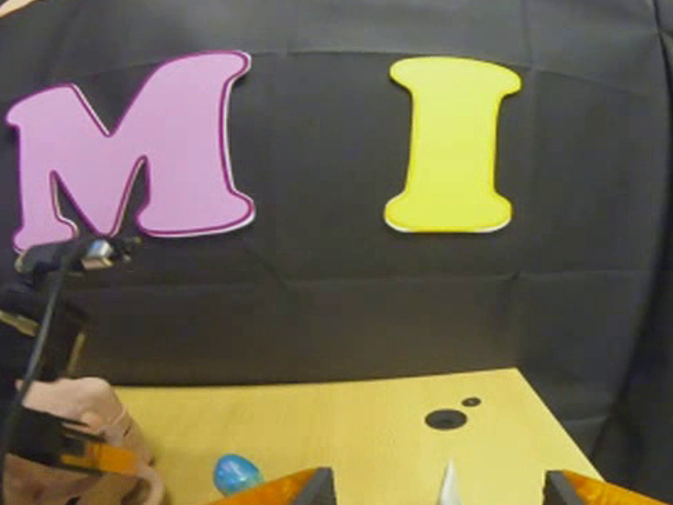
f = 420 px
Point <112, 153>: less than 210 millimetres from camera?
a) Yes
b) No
b
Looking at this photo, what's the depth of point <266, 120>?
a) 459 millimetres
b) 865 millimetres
a
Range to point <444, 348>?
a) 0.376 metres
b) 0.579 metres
b
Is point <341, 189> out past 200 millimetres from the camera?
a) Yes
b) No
a
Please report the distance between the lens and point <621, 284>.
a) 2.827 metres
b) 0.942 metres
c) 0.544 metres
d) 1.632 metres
c
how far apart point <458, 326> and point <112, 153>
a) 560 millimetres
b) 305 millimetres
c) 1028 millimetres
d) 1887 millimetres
a
